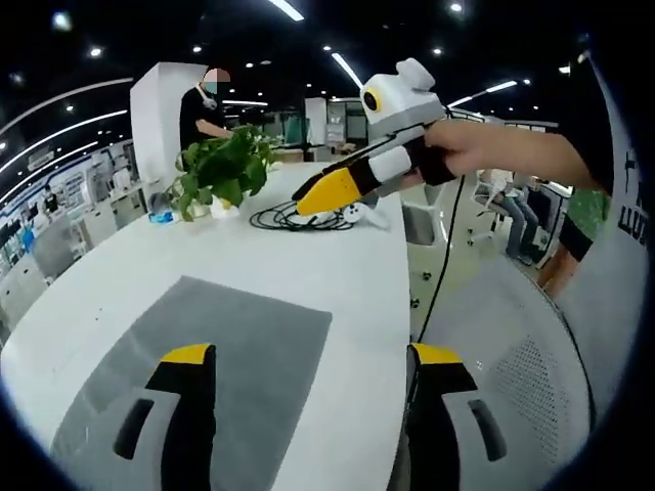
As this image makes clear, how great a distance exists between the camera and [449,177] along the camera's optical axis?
19.3cm

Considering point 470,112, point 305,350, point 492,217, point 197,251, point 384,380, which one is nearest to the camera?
point 384,380

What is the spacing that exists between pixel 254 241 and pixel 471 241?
2.404 metres

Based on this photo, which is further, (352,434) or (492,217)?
(492,217)

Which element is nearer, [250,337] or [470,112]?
[250,337]

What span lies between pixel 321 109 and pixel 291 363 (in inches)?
238.68

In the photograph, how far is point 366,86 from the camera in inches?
6.73

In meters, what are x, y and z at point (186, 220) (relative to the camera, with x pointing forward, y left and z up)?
(0.582, 0.418, 0.092)

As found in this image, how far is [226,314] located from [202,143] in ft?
1.667

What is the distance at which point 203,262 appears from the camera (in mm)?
460

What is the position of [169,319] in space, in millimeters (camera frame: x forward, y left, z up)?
(303, 269, -124)

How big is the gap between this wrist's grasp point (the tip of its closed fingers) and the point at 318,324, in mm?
195

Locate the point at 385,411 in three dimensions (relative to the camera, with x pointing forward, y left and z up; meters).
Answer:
(0.188, -0.073, -0.184)

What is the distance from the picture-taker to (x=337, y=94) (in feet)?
15.169

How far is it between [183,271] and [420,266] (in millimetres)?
1777

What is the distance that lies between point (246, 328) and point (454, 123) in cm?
37.7

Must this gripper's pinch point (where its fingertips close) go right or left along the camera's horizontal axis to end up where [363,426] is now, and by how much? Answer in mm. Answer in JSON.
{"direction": "right", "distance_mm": 50}

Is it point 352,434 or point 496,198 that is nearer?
point 352,434

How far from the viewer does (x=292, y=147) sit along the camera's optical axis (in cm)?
175.3

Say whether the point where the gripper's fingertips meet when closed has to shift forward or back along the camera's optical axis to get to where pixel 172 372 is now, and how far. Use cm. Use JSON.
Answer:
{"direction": "back", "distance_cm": 6.0}

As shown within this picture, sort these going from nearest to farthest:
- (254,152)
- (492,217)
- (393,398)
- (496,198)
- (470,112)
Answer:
(393,398) → (254,152) → (496,198) → (492,217) → (470,112)

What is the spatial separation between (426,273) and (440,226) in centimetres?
75.6

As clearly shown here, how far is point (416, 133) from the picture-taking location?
0.159 m

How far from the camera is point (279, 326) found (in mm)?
306

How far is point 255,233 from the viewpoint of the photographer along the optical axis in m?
0.576

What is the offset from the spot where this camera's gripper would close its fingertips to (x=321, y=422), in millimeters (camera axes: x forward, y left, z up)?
(57, -4, -139)

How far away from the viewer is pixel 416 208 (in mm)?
1006
